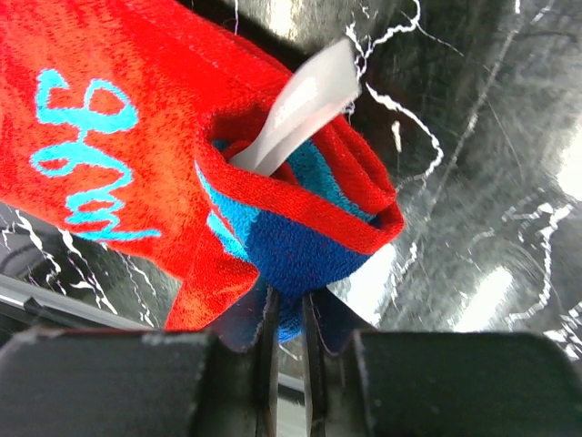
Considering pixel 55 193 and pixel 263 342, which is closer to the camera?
pixel 263 342

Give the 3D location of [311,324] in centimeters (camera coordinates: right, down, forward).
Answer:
(0.4, 2.6, 8.9)

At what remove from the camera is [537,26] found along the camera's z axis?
0.099 metres

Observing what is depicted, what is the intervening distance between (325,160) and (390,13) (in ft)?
0.165

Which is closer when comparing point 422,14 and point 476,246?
point 422,14

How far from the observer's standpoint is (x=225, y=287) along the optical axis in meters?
0.140

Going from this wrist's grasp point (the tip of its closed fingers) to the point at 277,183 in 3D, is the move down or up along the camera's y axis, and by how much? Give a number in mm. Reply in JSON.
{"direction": "up", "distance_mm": 29}

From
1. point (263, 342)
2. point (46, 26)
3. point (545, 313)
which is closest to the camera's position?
point (263, 342)

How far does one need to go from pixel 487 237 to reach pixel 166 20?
0.469ft

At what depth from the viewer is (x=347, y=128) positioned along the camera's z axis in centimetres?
10.8

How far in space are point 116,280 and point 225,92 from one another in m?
0.193

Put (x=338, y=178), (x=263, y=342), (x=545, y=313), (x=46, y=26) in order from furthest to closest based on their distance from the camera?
(x=545, y=313), (x=46, y=26), (x=338, y=178), (x=263, y=342)

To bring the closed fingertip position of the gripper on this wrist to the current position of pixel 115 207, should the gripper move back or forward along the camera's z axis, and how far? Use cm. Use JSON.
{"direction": "forward", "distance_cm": 1.9}

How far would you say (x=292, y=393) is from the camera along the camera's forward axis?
0.289 meters

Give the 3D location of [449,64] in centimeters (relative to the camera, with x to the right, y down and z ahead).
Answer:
(4.9, -5.0, 11.1)

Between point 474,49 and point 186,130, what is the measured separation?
0.099 meters

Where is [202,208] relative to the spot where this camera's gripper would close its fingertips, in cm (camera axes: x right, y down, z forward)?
(-3.8, -2.5, 0.3)

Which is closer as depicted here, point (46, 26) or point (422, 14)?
point (422, 14)

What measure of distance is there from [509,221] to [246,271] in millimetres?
104

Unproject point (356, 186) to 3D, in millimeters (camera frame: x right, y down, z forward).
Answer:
(18, -10, 103)

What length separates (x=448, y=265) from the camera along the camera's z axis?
0.159 metres

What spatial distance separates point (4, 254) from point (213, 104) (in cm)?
26.9

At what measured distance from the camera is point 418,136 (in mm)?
127

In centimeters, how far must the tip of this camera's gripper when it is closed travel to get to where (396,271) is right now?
5.5

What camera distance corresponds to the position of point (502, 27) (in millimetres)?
101

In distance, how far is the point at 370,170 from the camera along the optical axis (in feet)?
0.355

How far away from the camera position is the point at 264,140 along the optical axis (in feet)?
0.325
